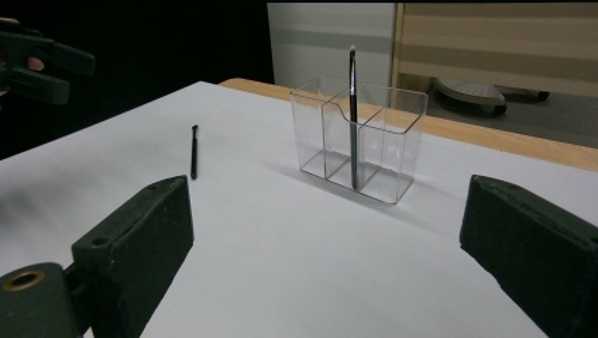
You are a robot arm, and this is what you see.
The z-distance from the camera to point (449, 249) is 0.26 m.
From the lens, the holder located at (364, 140) is about 0.29 m away.
Between point (409, 307) and point (505, 173), the object deeper in the scene is point (505, 173).
